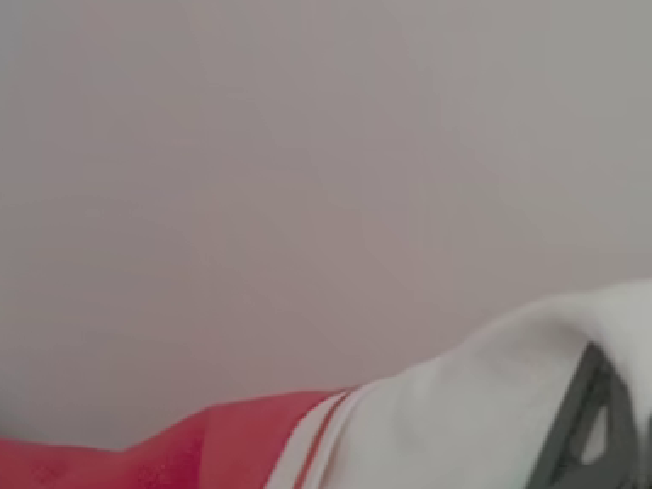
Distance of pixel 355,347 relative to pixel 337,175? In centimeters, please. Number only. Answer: 8.1
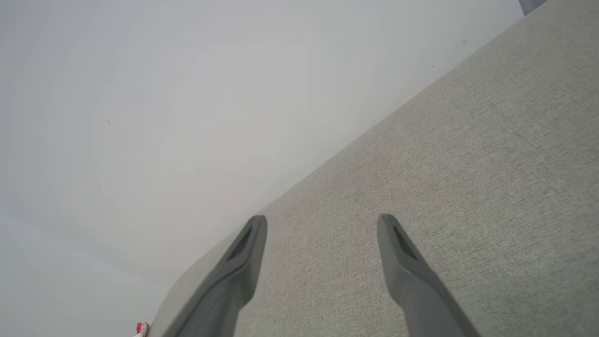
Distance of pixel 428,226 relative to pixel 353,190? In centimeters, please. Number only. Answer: 12.0
